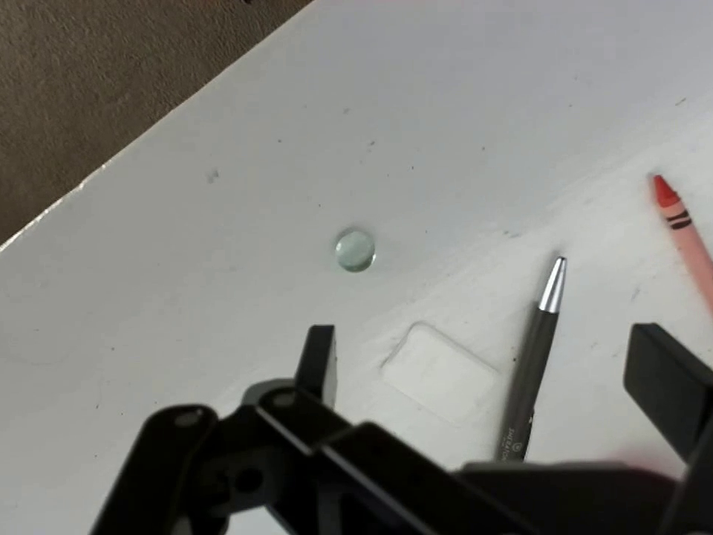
- Would point (584, 395) be farther from the viewpoint than point (42, 445)?
- no
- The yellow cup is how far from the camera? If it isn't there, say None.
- None
- Locate a pink crayon with one point. If it isn't there, say None.
- (705, 271)
- the depth at point (638, 329)?
- 5.8 inches
